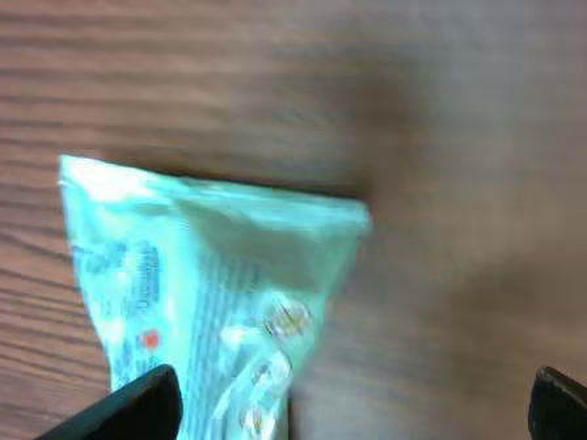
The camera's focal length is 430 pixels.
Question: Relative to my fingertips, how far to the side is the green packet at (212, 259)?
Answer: left by 4.0cm

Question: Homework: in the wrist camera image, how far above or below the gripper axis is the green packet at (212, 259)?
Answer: up by 1.4cm

